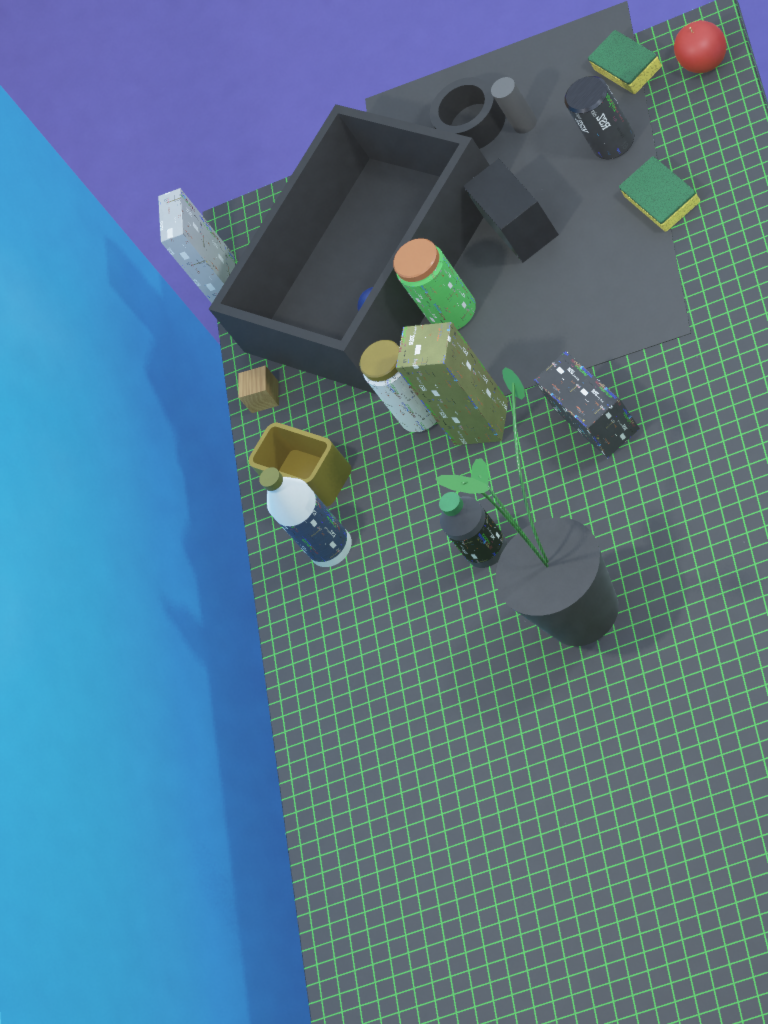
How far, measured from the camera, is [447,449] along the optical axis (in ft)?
13.509

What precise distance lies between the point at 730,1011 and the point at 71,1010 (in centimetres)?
79.2

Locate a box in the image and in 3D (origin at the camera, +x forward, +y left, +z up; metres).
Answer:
(586, 404), at (3.952, -0.275, 0.146)

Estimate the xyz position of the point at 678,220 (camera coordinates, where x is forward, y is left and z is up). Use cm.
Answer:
(414.5, -42.0, 41.6)

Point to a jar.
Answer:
(394, 386)

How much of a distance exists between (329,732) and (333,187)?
0.909m

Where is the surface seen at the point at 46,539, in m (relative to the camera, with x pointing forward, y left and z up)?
(3.835, 0.446, -0.036)

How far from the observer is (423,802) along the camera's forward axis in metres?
3.840

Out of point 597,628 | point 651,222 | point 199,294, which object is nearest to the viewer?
point 597,628

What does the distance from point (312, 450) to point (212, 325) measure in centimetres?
156.0

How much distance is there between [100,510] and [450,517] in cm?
50.8

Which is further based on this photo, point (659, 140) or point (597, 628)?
point (659, 140)

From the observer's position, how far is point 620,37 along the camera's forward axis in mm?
4328

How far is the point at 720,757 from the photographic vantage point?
12.104ft

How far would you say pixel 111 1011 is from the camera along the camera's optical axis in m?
3.504

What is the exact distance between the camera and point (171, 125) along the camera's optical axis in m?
6.038

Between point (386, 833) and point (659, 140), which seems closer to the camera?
point (386, 833)

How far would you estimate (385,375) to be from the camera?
403.2 centimetres

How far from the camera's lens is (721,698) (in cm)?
373.1
